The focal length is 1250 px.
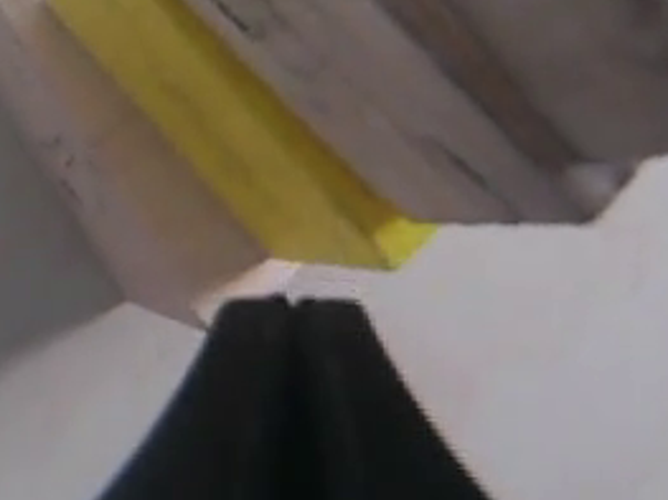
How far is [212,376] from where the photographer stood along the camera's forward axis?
0.331 ft

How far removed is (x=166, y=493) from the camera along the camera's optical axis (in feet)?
0.278

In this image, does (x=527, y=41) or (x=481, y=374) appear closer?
(x=527, y=41)

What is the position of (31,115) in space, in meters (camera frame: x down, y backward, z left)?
(-0.027, -0.249, 0.061)

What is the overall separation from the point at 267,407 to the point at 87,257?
19.7 centimetres

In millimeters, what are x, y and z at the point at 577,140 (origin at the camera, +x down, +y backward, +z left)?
(-10, -110, -21)

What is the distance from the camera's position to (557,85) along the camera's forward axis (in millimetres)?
105

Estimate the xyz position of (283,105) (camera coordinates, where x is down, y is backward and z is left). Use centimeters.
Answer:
(-1.8, -15.6, 0.6)

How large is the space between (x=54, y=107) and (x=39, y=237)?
0.071m

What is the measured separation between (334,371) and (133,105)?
11.4cm

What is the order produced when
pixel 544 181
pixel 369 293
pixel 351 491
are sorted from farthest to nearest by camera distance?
pixel 369 293, pixel 544 181, pixel 351 491

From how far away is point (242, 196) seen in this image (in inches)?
7.64

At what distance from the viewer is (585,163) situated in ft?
0.371

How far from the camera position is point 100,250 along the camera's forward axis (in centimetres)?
27.7

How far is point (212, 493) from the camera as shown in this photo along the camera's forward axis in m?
0.085

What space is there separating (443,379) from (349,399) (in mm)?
222

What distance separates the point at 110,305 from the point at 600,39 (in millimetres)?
208

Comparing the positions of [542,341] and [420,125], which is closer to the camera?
[420,125]

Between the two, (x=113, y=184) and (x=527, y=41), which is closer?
(x=527, y=41)

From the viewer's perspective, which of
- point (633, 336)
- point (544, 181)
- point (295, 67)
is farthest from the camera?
point (633, 336)

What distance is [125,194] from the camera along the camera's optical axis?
0.212 metres

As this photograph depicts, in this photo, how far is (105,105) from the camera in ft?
0.679

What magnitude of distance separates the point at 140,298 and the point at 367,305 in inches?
2.62
